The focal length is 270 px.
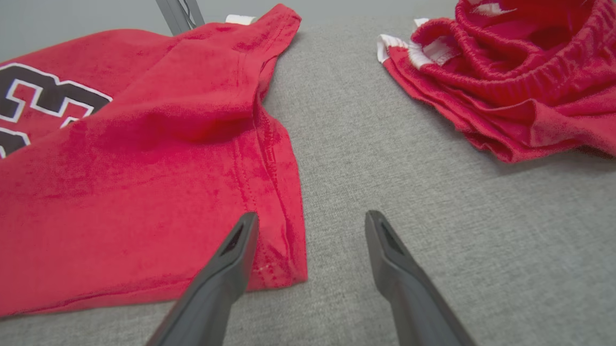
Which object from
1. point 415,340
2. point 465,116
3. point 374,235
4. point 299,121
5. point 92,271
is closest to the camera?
point 415,340

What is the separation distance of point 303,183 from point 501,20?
17.7 centimetres

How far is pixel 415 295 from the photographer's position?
66 millimetres

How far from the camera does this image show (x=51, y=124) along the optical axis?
16.2 centimetres

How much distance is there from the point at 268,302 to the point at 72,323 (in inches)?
3.26

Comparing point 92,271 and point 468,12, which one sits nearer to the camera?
point 92,271

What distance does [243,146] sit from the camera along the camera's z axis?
14.4 centimetres

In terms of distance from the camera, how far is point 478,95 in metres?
0.142

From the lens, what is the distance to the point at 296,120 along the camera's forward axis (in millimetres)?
168

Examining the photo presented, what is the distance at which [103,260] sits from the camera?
11.6 cm

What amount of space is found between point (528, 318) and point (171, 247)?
0.473 feet

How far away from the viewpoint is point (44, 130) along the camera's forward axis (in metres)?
0.159

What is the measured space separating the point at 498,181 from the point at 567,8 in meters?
0.101

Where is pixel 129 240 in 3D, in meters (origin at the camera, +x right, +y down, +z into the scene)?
(-0.083, 0.031, 0.121)

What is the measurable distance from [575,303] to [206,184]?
163 millimetres

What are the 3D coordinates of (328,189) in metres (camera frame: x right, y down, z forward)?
(0.010, 0.008, 0.130)

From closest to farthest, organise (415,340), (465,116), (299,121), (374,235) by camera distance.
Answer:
1. (415,340)
2. (374,235)
3. (465,116)
4. (299,121)

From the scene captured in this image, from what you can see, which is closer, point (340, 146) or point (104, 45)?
point (340, 146)

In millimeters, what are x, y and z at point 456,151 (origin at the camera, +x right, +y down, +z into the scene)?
(78, -11, 137)

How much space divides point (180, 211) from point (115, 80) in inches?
5.49

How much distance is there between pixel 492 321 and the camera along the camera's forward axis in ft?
0.300

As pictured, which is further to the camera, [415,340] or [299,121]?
[299,121]

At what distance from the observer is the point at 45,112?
0.163 m
